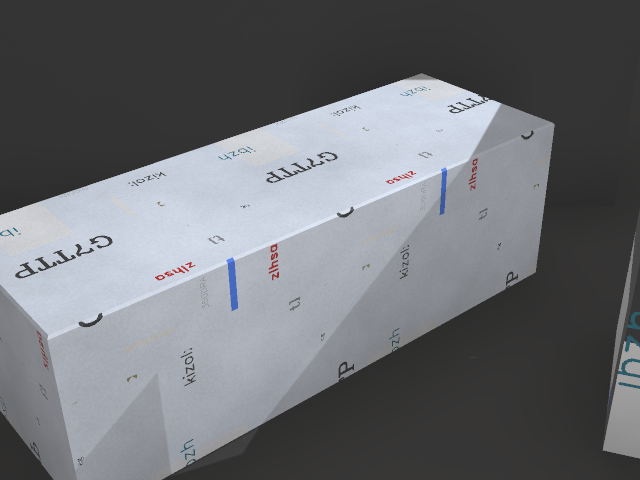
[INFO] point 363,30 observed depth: 38.6 cm.
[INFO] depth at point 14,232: 28.0 cm.
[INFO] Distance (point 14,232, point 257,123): 15.4 cm.
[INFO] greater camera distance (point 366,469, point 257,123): Point 257,123.
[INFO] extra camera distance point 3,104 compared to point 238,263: 13.9 cm.
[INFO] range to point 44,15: 38.5 cm.
